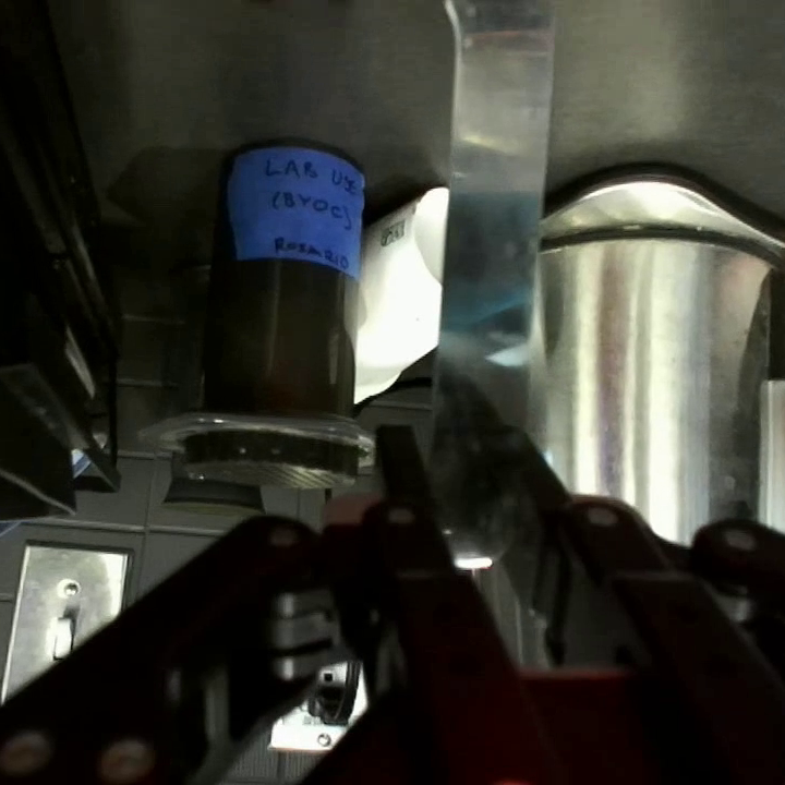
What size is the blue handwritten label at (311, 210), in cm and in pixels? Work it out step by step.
True size ≈ 5.4 cm
Opposite edges: (227, 197), (361, 219)
Size in the image = sqrt((361 - 227)^2 + (219 - 197)^2) = 136 px
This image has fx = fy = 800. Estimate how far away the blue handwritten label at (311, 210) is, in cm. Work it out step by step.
Distance = focal length * true size / size in the image = 800 * 5.4 / 136 = 31.8 cm
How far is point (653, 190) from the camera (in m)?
0.322
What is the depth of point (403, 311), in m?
0.343
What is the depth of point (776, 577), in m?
0.111
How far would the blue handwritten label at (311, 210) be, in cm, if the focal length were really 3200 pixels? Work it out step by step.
Distance = focal length * true size / size in the image = 3200 * 5.4 / 136 = 127.1 cm
